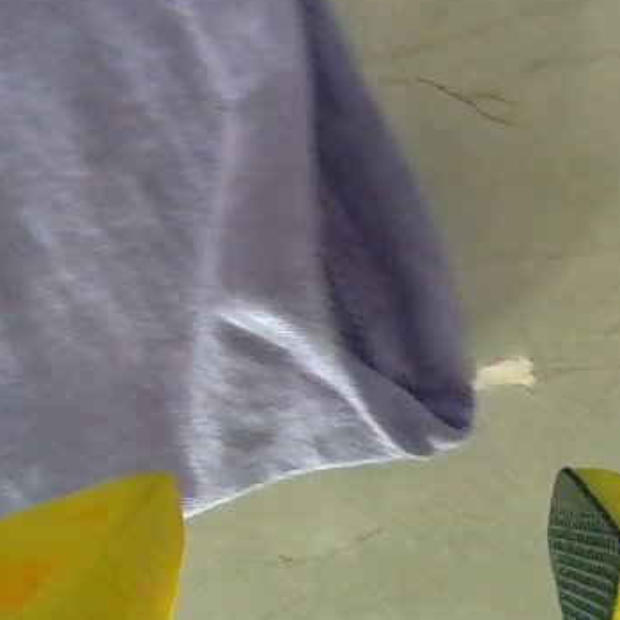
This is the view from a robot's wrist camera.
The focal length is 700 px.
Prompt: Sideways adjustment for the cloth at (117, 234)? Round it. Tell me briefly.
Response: Roughly 0.05 meters left.

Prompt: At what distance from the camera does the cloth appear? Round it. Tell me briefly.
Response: Somewhere near 0.13 meters.

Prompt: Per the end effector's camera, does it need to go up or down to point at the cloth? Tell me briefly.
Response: Direction: up.

